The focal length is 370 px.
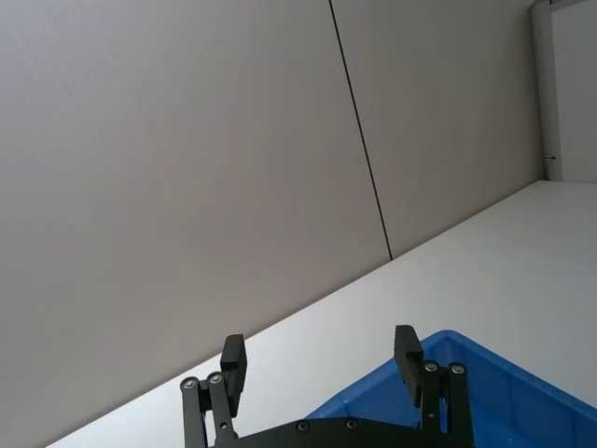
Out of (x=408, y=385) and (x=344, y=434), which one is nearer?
(x=344, y=434)

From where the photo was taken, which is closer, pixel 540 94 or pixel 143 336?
pixel 143 336

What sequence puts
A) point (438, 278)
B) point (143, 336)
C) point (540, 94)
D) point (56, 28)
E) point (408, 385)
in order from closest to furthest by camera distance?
point (408, 385)
point (56, 28)
point (143, 336)
point (438, 278)
point (540, 94)

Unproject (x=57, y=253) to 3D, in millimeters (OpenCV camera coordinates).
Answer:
(-279, 40, 419)

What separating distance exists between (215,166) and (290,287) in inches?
8.47

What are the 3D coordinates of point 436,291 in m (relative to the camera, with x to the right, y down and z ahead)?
(0.191, 0.102, 0.515)

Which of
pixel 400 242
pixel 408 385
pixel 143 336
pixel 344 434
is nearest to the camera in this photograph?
pixel 344 434

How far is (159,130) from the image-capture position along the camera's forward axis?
453 mm

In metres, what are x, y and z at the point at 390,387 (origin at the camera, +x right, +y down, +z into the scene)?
(0.077, 0.145, 0.313)

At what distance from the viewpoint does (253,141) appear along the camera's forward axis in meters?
0.509

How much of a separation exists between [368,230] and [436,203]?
0.157m

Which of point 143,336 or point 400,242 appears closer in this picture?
point 143,336

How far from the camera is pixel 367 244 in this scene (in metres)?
0.626

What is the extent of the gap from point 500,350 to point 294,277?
29.1 centimetres

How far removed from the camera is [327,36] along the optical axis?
1.764ft

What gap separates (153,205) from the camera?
46.1cm

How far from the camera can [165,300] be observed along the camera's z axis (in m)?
0.484

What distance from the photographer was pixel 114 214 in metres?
0.442

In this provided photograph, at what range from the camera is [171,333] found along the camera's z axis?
0.494 meters

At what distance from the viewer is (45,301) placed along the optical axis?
42.1 cm

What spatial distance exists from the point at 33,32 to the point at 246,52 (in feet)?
0.776

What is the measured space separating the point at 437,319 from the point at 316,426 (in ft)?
1.239

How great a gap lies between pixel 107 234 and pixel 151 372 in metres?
0.195
